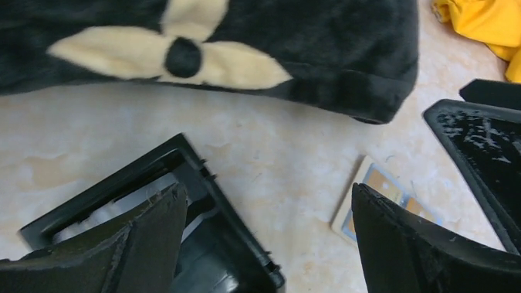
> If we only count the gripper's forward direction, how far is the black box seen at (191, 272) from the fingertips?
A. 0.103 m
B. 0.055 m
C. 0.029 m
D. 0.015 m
C. 0.029 m
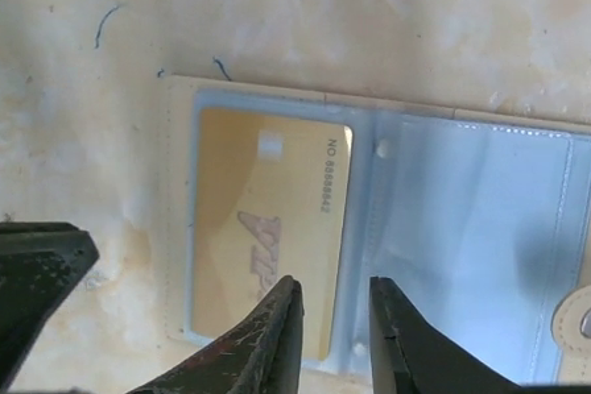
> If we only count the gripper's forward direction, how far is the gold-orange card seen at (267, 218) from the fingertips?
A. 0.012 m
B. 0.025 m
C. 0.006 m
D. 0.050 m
D. 0.050 m
